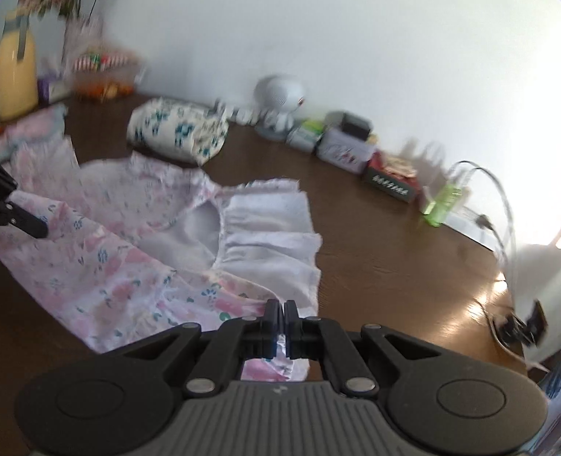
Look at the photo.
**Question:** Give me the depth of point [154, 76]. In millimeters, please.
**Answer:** I'd say 599 millimeters.

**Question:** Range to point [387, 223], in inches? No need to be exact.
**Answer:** Roughly 16 inches from the viewpoint.

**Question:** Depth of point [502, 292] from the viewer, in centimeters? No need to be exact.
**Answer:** Maybe 37 centimeters.

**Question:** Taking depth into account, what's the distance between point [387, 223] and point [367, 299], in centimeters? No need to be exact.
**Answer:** My estimate is 17 centimeters.

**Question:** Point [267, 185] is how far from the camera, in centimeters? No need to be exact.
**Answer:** The depth is 34 centimeters.

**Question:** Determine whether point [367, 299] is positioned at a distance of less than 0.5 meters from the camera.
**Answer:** yes

